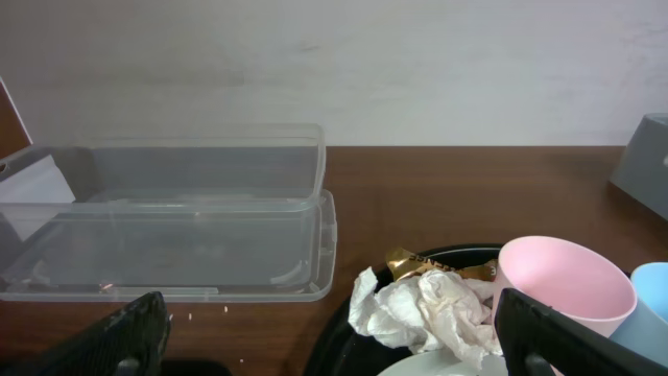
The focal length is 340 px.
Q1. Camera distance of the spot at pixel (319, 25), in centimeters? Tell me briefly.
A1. Roughly 52.8 centimetres from the viewpoint.

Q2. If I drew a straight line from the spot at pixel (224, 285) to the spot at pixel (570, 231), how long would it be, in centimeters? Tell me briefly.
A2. 40.2 centimetres

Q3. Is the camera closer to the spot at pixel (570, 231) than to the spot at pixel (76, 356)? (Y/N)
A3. N

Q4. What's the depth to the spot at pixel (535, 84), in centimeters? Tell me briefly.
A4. About 58.0 centimetres.

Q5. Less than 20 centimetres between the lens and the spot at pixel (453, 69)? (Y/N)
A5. N

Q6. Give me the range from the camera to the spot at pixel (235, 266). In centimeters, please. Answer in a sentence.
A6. The camera is 32.3 centimetres from the spot at pixel (235, 266).

